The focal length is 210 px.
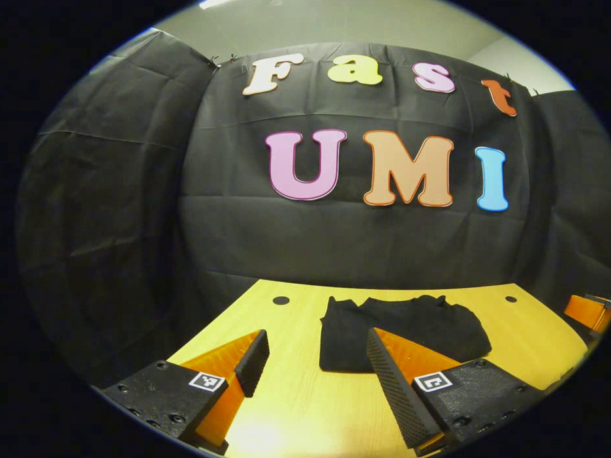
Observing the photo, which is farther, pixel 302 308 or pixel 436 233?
pixel 436 233

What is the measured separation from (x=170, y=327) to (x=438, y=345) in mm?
979

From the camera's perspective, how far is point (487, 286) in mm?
546

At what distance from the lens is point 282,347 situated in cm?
36.7

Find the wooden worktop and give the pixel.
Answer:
[308,413]

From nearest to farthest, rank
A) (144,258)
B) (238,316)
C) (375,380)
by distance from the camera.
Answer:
1. (375,380)
2. (238,316)
3. (144,258)

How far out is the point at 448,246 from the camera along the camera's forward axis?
24.44 inches

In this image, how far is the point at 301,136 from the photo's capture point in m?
0.713

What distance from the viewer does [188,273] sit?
85.0 cm

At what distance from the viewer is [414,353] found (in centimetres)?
9.0

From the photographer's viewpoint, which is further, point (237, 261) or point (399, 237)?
point (237, 261)

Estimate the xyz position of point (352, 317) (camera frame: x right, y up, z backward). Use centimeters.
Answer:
(11.1, -24.6, -45.3)

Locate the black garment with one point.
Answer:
[399, 332]

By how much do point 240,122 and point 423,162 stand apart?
767mm

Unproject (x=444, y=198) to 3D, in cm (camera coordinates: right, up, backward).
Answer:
(49.0, 12.6, -60.5)

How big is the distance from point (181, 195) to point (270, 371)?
2.887 feet

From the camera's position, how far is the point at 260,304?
21.47 inches

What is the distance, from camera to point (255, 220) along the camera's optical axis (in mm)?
771

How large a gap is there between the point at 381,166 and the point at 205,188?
0.709m
